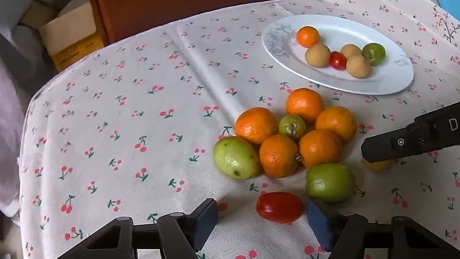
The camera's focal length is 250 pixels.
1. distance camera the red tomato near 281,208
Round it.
Looks like 15 cm.
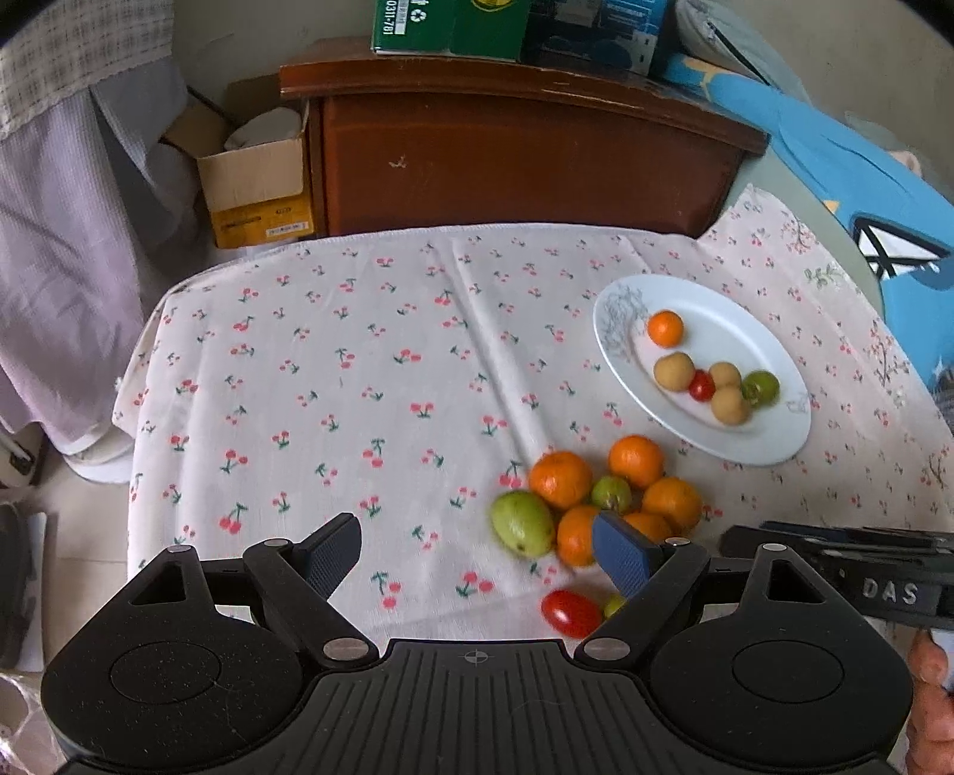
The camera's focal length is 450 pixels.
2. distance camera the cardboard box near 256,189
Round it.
Looks like 42 cm.
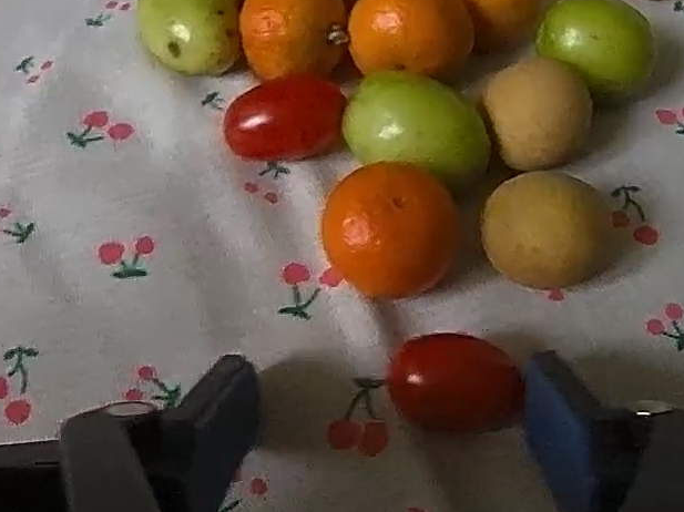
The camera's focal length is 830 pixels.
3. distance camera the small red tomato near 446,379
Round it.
Looks like 16 cm.
